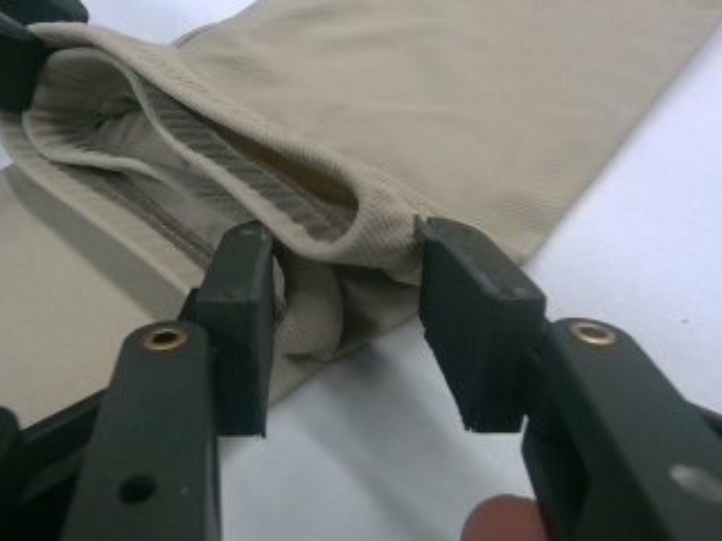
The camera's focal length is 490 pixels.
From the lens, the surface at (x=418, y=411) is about 11.9 centimetres away.
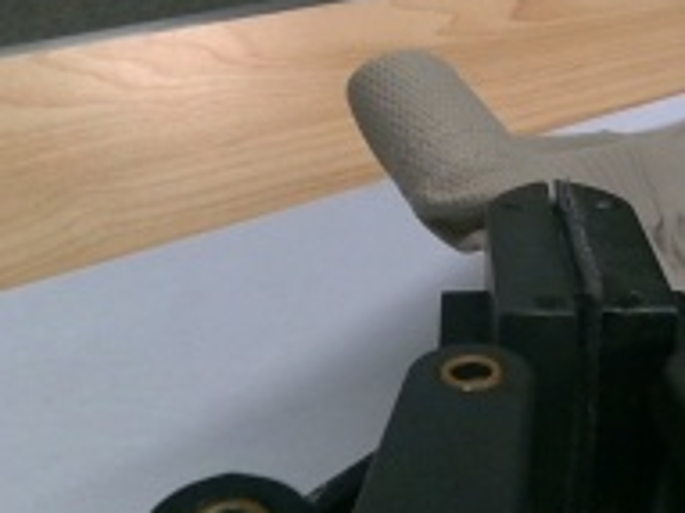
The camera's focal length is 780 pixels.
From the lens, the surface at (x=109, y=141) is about 27.2 centimetres away.
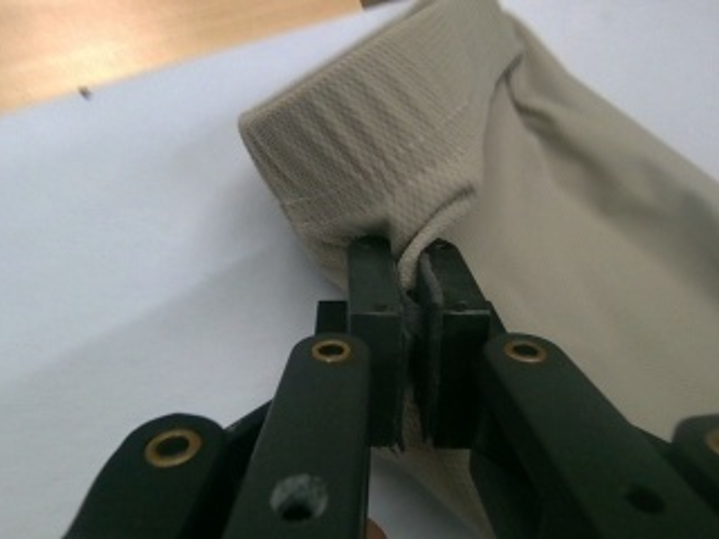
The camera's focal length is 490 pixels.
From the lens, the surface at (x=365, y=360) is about 7.1 centimetres away.
